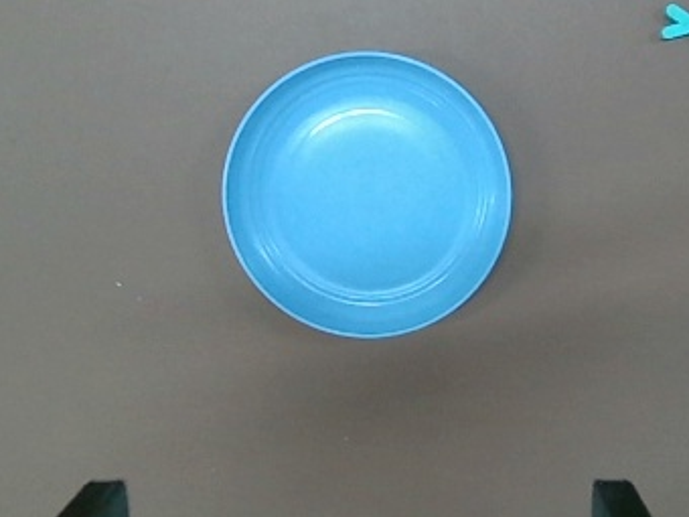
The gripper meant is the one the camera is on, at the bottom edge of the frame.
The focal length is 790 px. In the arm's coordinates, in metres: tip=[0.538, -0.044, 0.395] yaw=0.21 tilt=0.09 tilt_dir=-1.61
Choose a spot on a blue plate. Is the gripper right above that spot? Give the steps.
Blue plate: pixel (367, 191)
Where the gripper would land: (409, 192)
Gap right in the picture ≈ -0.029 m
Gap up in the picture ≈ 0.001 m
Picture right, in the arm's axes = (cos(yaw), sin(yaw)) = (cos(0.21), sin(0.21)) = (0.978, 0.208)
Picture up, in the arm's axes = (-sin(yaw), cos(yaw)) = (-0.208, 0.978)
Move = gap right × picture right + gap up × picture up = -0.029 × (0.978, 0.208) + 0.001 × (-0.208, 0.978) = (-0.029, -0.005) m
Goal = tip + move = (0.538, -0.044) + (-0.029, -0.005) = (0.509, -0.049) m
Distance to move = √((-0.029)² + (-0.005)²) = 0.029 m
Lined up (within 0.02 m)? 0.029 ≥ 0.02, so no
